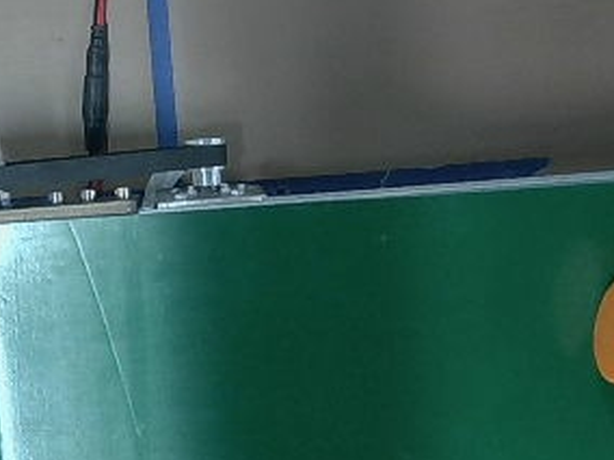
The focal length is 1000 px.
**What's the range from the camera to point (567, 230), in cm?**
44.9 centimeters.

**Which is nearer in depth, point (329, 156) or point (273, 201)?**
Point (273, 201).

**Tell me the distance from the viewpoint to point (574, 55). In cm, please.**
51.2 centimeters.

